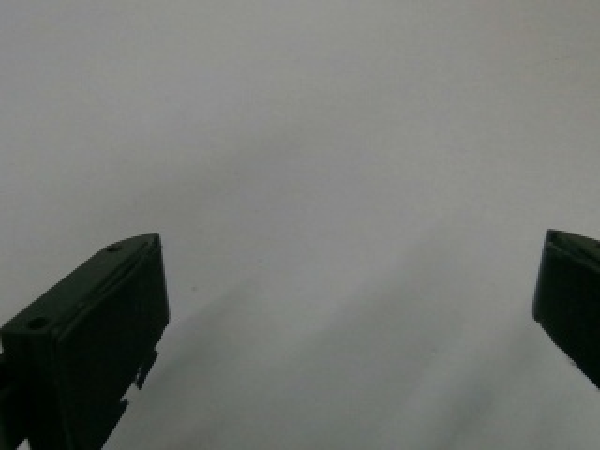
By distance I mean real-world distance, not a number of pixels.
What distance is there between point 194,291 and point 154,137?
0.221ft

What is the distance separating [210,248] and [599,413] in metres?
0.12

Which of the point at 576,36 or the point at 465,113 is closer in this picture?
the point at 465,113

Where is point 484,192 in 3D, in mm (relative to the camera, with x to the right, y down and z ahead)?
(70, -12, 153)

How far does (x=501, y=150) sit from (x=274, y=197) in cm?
9.5

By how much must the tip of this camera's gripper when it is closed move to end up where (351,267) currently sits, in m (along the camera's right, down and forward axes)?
(0.005, 0.006, 0.021)

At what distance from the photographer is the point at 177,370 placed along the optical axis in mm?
115

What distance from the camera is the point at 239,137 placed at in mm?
161

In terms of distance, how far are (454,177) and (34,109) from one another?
0.553 feet

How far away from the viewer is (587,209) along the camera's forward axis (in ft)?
0.49

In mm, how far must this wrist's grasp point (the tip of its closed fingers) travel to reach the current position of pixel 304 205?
37

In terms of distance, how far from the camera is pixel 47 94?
16.9 centimetres

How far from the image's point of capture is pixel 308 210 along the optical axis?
144 mm

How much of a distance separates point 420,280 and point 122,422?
9.6 cm

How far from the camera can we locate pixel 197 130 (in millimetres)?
162

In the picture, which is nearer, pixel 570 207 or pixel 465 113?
pixel 570 207

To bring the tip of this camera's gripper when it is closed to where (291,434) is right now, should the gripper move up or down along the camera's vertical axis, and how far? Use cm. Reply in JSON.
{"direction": "down", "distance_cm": 4.8}

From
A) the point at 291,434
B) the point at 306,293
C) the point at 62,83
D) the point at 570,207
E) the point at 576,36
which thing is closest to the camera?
the point at 291,434

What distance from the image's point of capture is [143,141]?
0.517 ft

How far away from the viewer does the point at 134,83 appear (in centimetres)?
17.6

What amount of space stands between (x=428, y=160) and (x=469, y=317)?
0.209 feet

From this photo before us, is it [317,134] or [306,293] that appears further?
[317,134]

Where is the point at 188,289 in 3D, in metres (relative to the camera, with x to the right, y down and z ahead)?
(-0.035, 0.020, 0.127)

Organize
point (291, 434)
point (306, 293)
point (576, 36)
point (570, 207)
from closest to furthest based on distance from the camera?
1. point (291, 434)
2. point (306, 293)
3. point (570, 207)
4. point (576, 36)

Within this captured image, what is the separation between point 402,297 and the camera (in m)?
0.13

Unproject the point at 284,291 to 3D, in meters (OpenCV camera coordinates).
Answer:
(-0.005, 0.021, 0.128)

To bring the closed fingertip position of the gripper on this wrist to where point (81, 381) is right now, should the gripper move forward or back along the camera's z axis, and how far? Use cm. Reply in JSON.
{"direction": "back", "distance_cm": 5.1}
